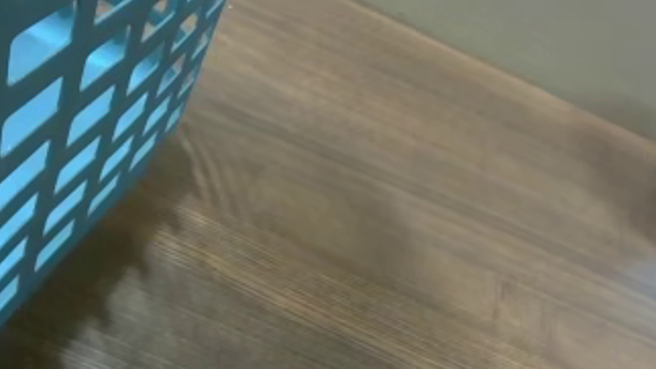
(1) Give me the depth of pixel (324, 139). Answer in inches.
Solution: 18.1 in.
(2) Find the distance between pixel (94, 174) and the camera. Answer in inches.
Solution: 9.9 in.
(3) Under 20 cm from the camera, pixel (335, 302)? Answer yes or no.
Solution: No.
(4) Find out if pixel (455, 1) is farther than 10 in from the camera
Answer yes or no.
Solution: Yes.
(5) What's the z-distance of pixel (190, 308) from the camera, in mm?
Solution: 318 mm.
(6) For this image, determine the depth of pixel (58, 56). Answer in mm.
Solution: 163 mm.
